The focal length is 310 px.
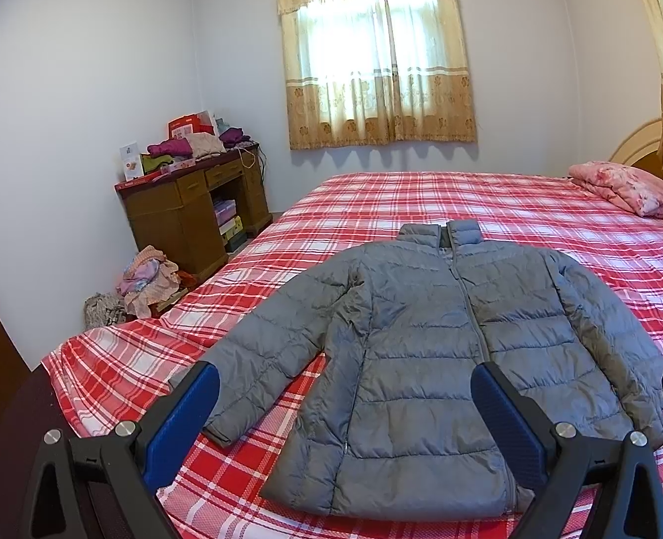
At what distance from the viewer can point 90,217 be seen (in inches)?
59.84

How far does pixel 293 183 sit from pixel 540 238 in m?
2.315

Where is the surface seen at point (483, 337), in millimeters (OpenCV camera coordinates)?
(222, 100, 400)

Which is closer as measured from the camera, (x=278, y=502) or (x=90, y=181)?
(x=278, y=502)

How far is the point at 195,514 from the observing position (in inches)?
9.25

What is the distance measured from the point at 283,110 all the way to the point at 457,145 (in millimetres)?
1509

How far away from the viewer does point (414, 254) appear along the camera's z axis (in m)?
0.633

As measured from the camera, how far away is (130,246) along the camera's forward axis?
6.158 ft

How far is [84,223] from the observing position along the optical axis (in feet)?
4.832

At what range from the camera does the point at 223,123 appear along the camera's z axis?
8.039 feet

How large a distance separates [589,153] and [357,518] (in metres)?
2.833

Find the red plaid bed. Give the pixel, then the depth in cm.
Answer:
[514,201], 99.3 cm

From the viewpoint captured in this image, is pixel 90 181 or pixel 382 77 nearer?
pixel 90 181

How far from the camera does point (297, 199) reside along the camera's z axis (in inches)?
108.95

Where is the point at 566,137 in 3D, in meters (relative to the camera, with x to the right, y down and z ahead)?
(1.958, -1.120, 1.802)

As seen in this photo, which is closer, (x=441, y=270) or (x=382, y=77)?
(x=441, y=270)

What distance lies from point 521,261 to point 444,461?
420 mm

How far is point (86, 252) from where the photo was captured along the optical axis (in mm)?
1501
